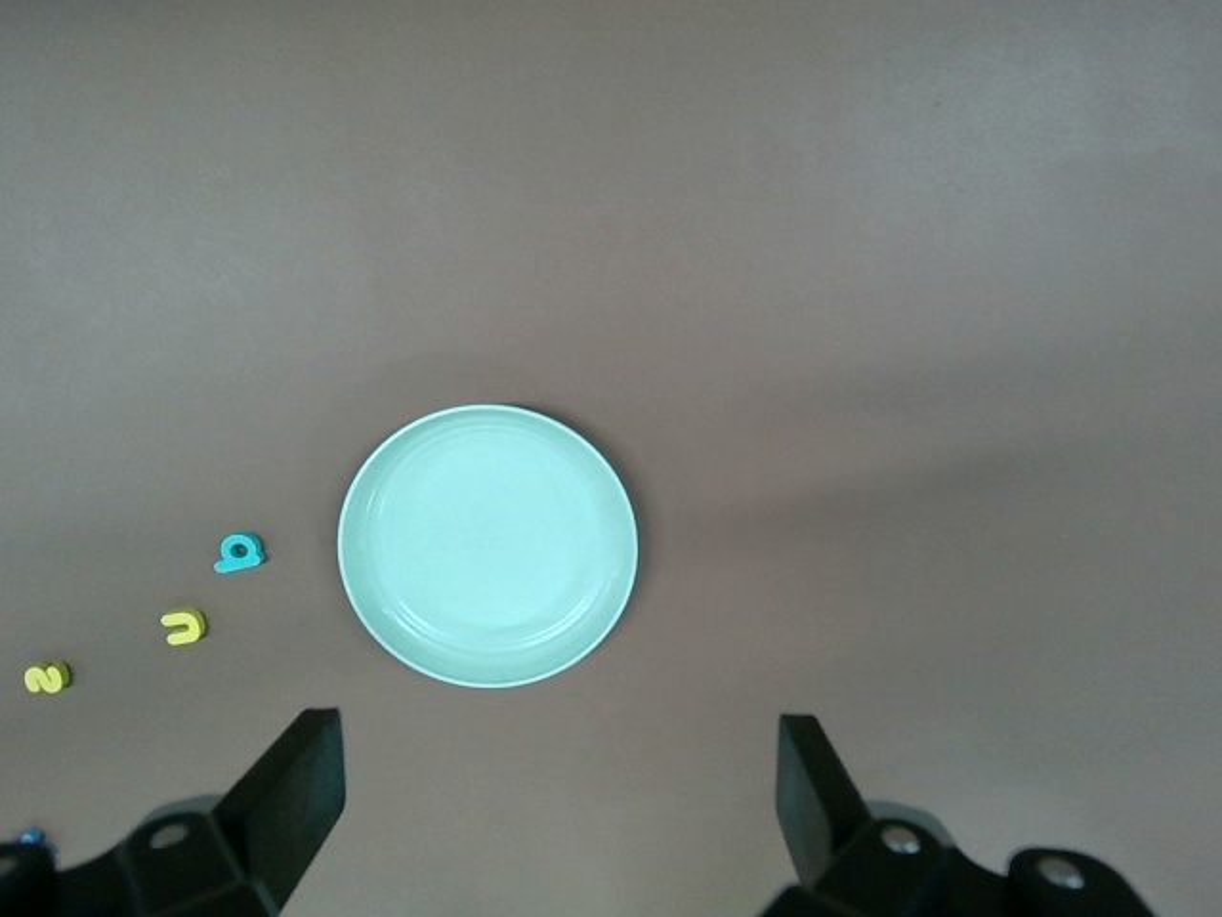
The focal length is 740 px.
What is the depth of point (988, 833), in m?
0.589
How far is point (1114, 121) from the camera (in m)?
0.477
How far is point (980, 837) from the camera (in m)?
0.589
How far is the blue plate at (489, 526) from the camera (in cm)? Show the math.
Real size ≈ 19.8 cm
Opposite edges: (338, 546), (636, 546)
Apparent size = 636 - 338 = 298 px
Depth = focal length * real size / apparent size = 740 * 19.8 / 298 = 49.2 cm
